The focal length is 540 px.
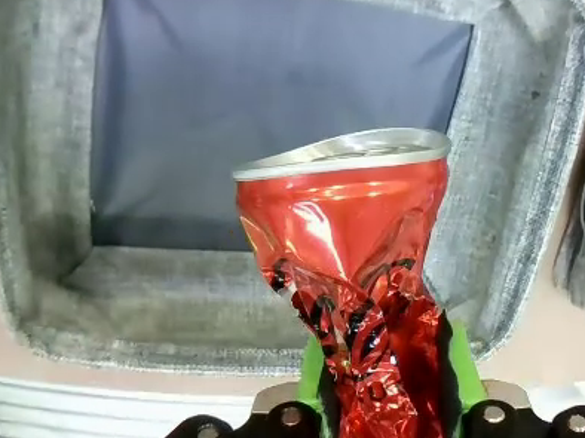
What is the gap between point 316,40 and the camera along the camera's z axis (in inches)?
11.00

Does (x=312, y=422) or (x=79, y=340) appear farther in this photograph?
(x=79, y=340)

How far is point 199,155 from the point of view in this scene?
29.9cm

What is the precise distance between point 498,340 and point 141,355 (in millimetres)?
200

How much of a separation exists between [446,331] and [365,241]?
3.3 cm

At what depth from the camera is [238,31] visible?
27.2cm

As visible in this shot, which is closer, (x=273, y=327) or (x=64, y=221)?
(x=64, y=221)

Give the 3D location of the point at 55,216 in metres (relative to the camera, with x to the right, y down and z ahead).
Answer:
(-0.136, -0.001, 0.290)

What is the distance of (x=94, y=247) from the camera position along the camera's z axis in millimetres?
313

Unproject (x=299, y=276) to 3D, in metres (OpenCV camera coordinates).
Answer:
(0.001, 0.013, 0.124)

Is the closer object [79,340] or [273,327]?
[79,340]

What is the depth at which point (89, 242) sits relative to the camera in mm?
311

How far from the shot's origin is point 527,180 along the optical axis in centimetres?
27.4

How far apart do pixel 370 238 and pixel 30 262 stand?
21.6 cm

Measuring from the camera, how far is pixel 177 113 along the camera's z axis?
287mm

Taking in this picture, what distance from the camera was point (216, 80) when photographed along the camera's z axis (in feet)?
0.927

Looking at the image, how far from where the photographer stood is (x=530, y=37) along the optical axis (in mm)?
268

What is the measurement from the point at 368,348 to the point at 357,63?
20.0 centimetres

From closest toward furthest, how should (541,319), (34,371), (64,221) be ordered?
1. (64,221)
2. (34,371)
3. (541,319)

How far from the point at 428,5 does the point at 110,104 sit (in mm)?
183

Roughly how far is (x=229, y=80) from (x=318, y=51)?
0.051 meters

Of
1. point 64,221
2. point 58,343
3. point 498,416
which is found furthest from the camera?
point 64,221

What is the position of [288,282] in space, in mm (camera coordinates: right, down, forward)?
(-1, 15, 126)
